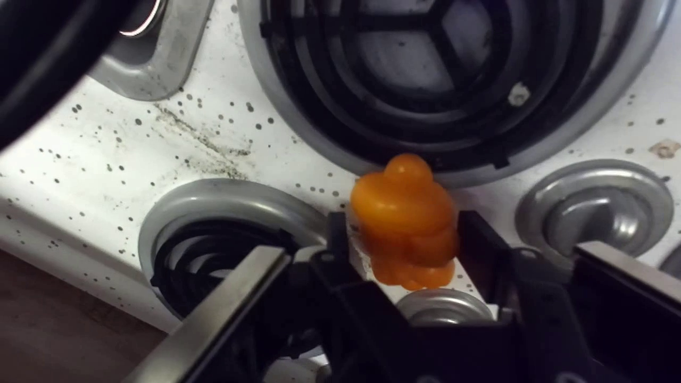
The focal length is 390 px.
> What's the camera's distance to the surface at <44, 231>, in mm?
Looks like 253 millimeters.
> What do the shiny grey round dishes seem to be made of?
Metal
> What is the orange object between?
The black gripper fingers
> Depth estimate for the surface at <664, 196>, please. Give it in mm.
The depth is 143 millimeters.
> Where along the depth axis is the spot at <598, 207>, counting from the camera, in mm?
Looks like 150 millimeters.
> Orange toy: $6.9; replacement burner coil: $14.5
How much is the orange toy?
The orange toy costs $6.9.
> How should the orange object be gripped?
Gently, without squeezing too hard
